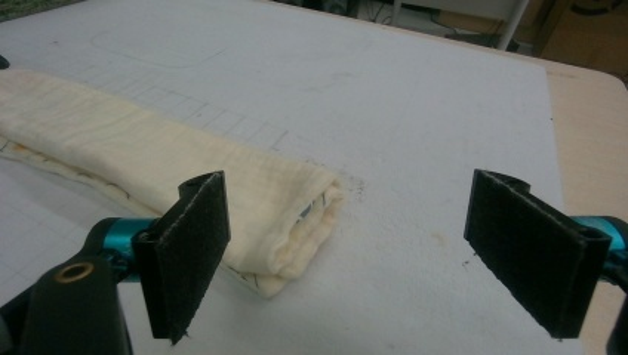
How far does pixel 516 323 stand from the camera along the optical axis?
153mm

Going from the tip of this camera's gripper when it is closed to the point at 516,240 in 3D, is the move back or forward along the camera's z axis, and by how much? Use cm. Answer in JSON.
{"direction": "back", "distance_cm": 3.1}

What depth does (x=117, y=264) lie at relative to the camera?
6.8 cm

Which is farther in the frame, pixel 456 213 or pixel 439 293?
pixel 456 213

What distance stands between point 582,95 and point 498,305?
0.314 metres

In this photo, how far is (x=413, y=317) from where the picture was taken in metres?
0.153

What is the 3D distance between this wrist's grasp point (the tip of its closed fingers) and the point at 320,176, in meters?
0.062

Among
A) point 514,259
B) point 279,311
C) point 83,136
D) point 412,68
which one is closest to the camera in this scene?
point 514,259

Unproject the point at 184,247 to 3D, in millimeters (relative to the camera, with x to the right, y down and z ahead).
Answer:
(-30, 16, 74)

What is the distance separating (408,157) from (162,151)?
0.167 metres

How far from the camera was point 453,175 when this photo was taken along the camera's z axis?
226mm

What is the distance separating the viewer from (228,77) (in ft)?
1.009

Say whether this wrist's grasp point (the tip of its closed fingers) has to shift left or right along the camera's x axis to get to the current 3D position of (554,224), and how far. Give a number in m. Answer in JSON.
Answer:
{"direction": "right", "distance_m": 0.044}

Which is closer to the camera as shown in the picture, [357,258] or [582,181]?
[357,258]

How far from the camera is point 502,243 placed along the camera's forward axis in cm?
8.7

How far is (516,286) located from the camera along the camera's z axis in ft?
0.269

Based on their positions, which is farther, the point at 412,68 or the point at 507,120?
the point at 412,68

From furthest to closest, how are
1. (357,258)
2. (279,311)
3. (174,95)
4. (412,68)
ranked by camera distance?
(412,68) → (174,95) → (357,258) → (279,311)

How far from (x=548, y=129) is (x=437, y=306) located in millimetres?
211

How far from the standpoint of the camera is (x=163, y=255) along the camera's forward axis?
2.57 inches

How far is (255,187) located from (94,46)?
0.958ft

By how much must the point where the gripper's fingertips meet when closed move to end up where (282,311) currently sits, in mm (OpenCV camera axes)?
(-24, 57, 39)

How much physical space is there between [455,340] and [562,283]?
0.310 ft

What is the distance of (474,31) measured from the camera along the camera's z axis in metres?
2.210

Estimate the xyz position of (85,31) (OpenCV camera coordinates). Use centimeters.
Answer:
(-26.4, -16.8, 36.9)

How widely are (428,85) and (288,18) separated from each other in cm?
22.5

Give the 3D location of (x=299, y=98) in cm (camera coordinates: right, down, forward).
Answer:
(-1.2, -7.0, 28.7)
